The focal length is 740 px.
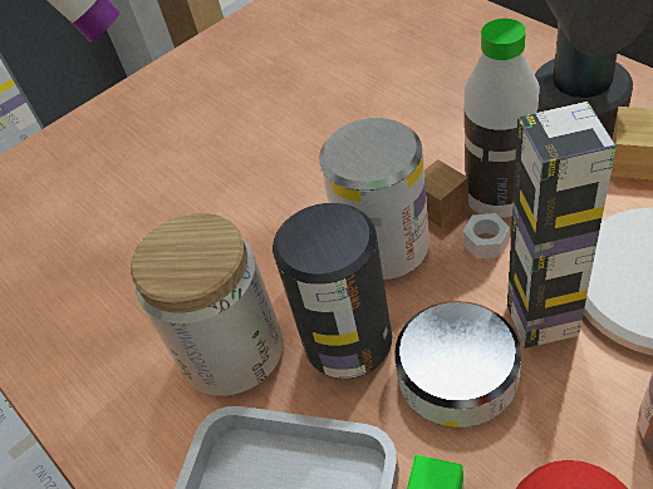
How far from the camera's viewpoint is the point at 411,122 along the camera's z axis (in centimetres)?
70.5

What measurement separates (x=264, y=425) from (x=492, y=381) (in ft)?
0.52

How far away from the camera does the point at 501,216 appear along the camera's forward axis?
0.61 m

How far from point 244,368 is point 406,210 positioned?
15.9cm

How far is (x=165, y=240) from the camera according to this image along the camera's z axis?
1.599 ft

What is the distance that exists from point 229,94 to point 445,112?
22.5 cm

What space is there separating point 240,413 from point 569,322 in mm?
236

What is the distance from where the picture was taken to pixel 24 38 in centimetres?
167.9

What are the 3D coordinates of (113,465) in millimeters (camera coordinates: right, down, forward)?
(-148, 154, 521)

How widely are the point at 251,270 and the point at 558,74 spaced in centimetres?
33.8

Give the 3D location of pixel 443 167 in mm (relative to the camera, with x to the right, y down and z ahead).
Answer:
(97, -64, 612)

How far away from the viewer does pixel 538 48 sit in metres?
0.75

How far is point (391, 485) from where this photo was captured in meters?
0.46

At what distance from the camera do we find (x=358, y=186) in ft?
1.67

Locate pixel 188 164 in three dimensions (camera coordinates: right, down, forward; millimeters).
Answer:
(-130, -76, 713)

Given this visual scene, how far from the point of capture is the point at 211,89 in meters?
0.78

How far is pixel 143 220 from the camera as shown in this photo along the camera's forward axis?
2.211 ft
